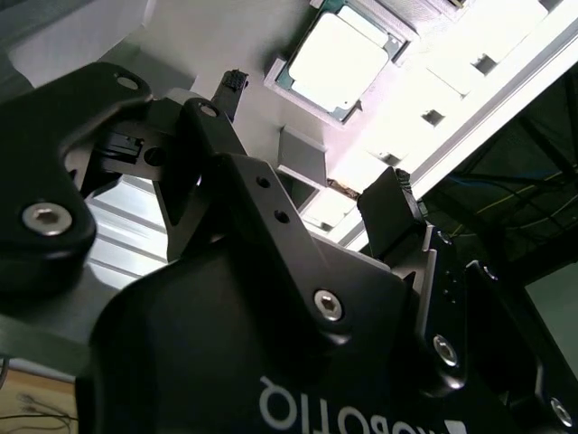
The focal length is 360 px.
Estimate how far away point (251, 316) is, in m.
0.069
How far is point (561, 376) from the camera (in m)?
0.098
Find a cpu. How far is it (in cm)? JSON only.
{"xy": [349, 57], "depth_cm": 19.1}
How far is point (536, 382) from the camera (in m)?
0.091
